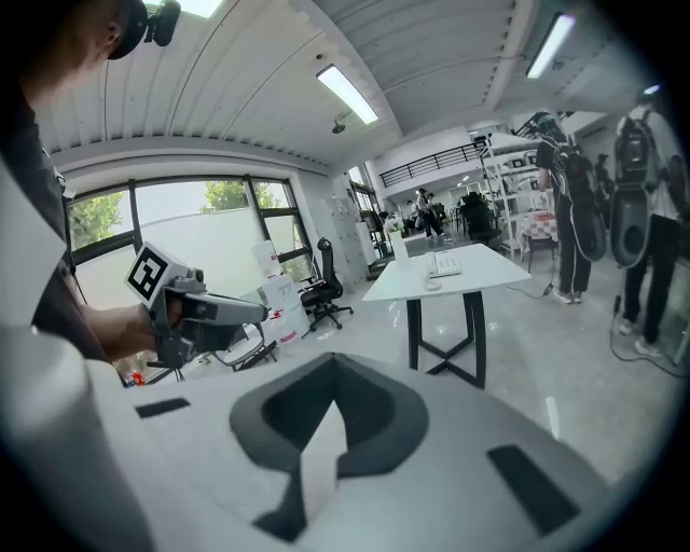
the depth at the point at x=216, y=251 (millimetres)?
Maybe 1918 millimetres.

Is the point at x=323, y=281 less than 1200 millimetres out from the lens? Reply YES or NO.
NO

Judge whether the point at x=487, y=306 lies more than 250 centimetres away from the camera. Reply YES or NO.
NO

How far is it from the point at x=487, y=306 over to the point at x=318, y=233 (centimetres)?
Looks like 285.8 centimetres.

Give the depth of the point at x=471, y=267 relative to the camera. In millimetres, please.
Depth: 657 millimetres.

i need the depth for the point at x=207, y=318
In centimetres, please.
About 15.0 centimetres from the camera.

